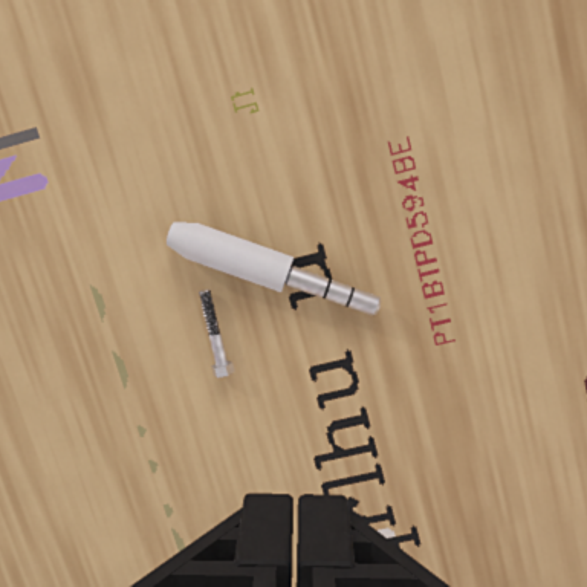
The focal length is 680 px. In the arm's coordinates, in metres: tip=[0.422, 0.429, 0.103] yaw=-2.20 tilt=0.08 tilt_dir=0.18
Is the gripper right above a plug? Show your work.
Plug: pixel (262, 265)
Where the gripper would land: (316, 363)
Error right in the image ≈ -0.017 m
Error up in the image ≈ 0.035 m
Image right, in the arm's axes = (cos(yaw), sin(yaw)) = (cos(-2.20), sin(-2.20)) = (-0.589, -0.808)
Image up, in the arm's axes = (-sin(yaw), cos(yaw)) = (0.808, -0.589)
Move = error right · image right + error up · image up = -0.017 · (-0.589, -0.808) + 0.035 · (0.808, -0.589) = (0.038, -0.007) m
Goal = tip + move = (0.422, 0.429) + (0.038, -0.007) = (0.460, 0.422) m
Length of the move = √(0.038² + (-0.007)²) = 0.039 m
Lined up (within 0.02 m)? 0.039 ≥ 0.02, so no
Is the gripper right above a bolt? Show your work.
Bolt: pixel (214, 337)
Where the gripper would land: (316, 363)
Error right in the image ≈ -0.033 m
Error up in the image ≈ 0.009 m
Image right, in the arm's axes = (cos(yaw), sin(yaw)) = (cos(-2.20), sin(-2.20)) = (-0.589, -0.808)
Image up, in the arm's axes = (-sin(yaw), cos(yaw)) = (0.808, -0.589)
Move = error right · image right + error up · image up = -0.033 · (-0.589, -0.808) + 0.009 · (0.808, -0.589) = (0.027, 0.021) m
Goal = tip + move = (0.422, 0.429) + (0.027, 0.021) = (0.449, 0.450) m
Length of the move = √(0.027² + 0.021²) = 0.034 m
Lined up (within 0.02 m)? 0.034 ≥ 0.02, so no
